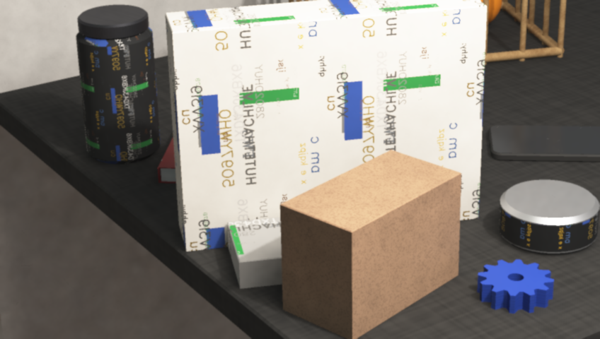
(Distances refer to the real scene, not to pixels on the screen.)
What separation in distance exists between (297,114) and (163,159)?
8.63 inches

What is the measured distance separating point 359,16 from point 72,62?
0.59m

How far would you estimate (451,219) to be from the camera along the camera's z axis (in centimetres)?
106.6

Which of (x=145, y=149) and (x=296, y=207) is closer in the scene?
(x=296, y=207)

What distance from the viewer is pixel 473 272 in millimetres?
1102

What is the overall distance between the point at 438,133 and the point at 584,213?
14.2cm

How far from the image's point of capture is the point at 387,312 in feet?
3.39

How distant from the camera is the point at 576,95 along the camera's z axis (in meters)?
1.46

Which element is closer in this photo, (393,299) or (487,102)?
(393,299)

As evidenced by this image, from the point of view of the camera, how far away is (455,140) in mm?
1155

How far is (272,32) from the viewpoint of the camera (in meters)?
1.08

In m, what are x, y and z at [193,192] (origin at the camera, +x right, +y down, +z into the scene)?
(-0.090, 0.019, 1.124)

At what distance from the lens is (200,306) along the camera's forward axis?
5.957ft

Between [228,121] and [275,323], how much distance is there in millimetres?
180

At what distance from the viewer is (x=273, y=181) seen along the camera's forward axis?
1135 mm

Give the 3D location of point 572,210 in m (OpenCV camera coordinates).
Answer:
(0.231, 0.035, 1.127)

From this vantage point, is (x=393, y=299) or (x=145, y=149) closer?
(x=393, y=299)
